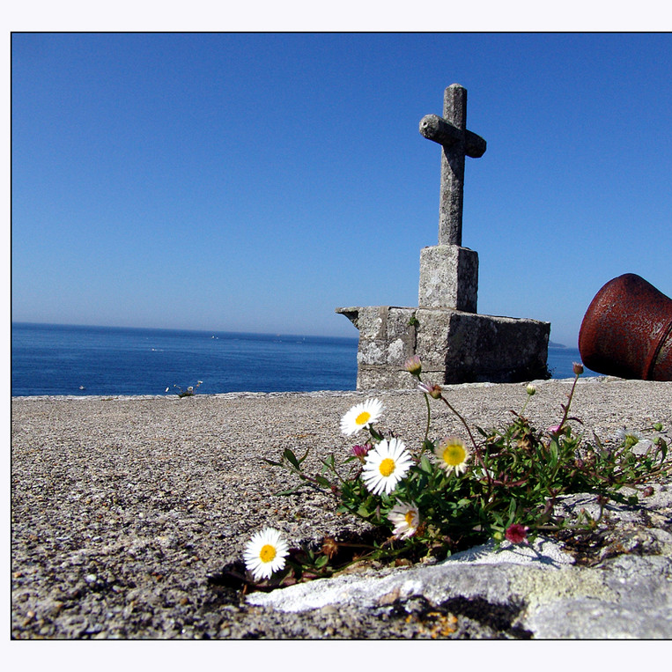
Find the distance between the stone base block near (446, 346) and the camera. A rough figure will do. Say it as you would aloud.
three hundred forty-three centimetres
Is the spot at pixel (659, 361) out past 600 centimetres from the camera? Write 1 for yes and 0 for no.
0
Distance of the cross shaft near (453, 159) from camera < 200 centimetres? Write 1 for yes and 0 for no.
0
